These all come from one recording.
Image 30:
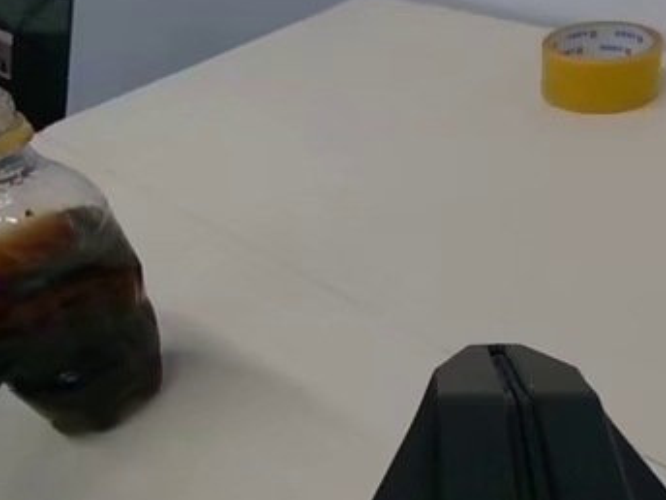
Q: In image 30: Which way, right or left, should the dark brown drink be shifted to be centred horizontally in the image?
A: Right.
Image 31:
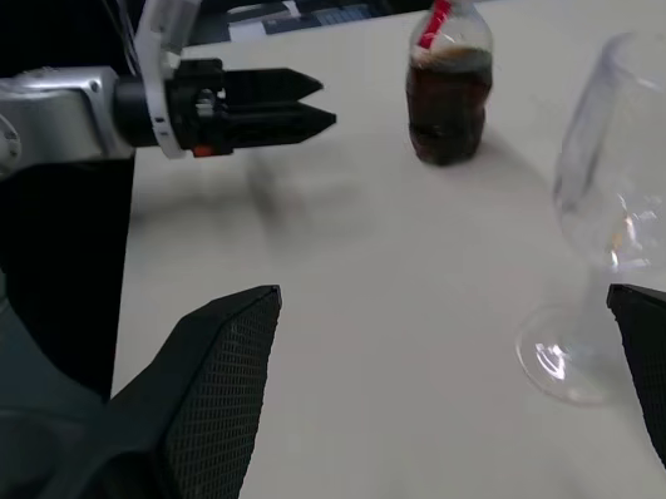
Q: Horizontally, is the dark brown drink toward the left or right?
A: Right.
